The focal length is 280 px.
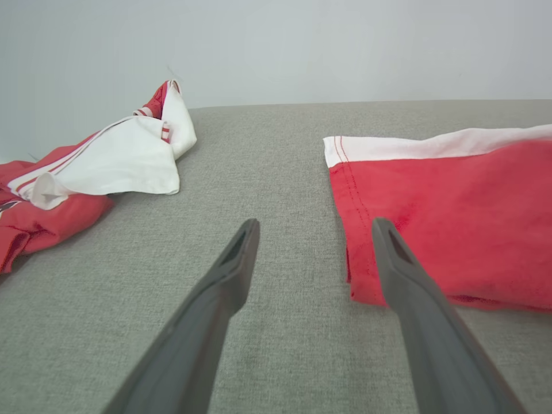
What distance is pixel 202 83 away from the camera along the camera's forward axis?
0.607 metres

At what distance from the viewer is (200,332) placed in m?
0.067

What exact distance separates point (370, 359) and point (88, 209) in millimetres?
238

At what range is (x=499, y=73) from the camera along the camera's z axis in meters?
0.496

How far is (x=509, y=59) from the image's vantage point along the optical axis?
1.567 ft

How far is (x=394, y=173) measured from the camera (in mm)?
217

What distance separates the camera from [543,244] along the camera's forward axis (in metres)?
0.148

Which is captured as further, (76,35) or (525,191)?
(76,35)

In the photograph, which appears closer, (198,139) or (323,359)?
(323,359)

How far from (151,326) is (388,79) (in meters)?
0.581

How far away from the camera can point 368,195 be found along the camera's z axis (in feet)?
0.674

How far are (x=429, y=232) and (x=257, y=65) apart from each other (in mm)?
515

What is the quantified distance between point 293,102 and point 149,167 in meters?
0.405

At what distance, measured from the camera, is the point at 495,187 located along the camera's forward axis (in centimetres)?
18.3

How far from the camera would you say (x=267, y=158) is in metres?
0.280

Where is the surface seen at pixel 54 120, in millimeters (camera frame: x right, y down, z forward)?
(-521, -204, 710)

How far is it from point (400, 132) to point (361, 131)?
4.2 cm

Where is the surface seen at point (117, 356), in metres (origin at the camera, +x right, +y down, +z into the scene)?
(-0.090, 0.086, 0.164)

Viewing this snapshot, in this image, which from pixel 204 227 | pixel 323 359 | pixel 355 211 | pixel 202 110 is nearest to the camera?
pixel 323 359

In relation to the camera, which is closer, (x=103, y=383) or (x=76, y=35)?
(x=103, y=383)

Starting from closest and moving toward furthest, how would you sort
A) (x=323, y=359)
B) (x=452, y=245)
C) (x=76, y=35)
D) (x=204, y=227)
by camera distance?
(x=323, y=359), (x=452, y=245), (x=204, y=227), (x=76, y=35)

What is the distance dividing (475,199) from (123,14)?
670 mm

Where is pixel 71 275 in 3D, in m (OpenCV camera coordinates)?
(-0.146, 0.049, 0.211)
